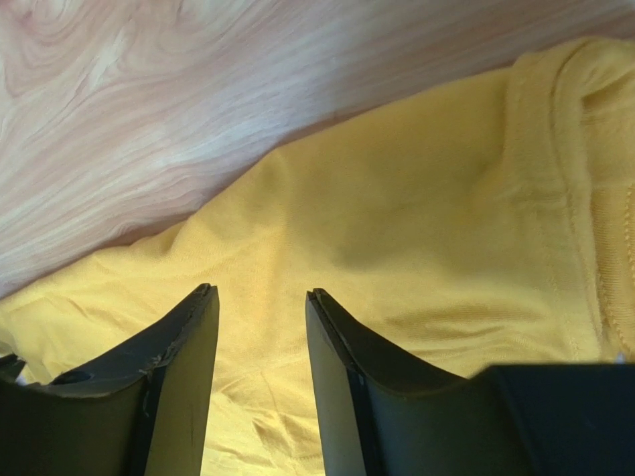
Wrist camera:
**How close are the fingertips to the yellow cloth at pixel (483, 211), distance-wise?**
The yellow cloth lies roughly 2.9 inches from the fingertips.

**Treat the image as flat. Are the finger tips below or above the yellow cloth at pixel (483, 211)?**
The finger tips appear below the yellow cloth at pixel (483, 211) in the image.

